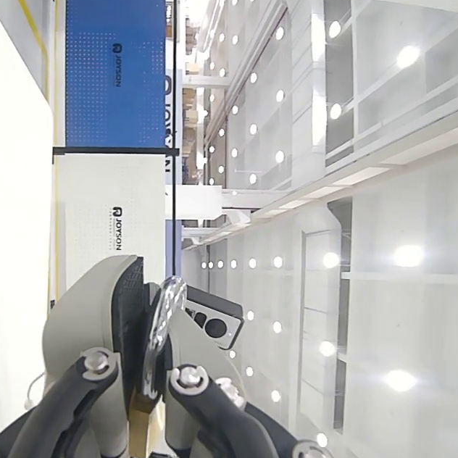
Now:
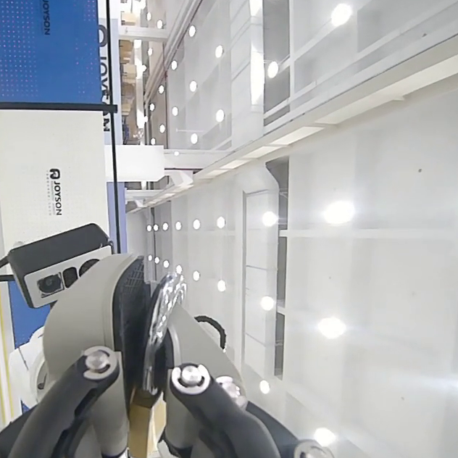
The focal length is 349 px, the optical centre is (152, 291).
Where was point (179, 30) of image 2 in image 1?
[241, 77]
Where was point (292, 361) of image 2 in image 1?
[354, 414]
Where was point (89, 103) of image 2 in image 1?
[152, 147]
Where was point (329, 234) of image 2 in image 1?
[396, 278]
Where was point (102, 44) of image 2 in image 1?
[167, 93]
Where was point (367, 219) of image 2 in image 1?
[439, 264]
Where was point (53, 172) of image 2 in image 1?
[115, 209]
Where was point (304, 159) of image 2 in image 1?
[369, 199]
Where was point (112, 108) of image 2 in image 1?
[174, 151]
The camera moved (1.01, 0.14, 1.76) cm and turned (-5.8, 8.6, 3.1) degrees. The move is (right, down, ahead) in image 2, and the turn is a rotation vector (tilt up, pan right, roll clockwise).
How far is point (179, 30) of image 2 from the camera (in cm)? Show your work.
Match in image 1: (241, 77)
Lens distortion: too large to triangulate
Depth ≈ 653.2 cm
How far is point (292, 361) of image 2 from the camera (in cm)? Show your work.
Match in image 1: (354, 414)
Lens distortion: small
Corrected for the turn = (354, 414) rotated by (5.8, -8.6, -3.1) degrees = (290, 360)
Disparity in x = 290 − 292 = -2 px, too small to triangulate
Depth ≈ 540.0 cm
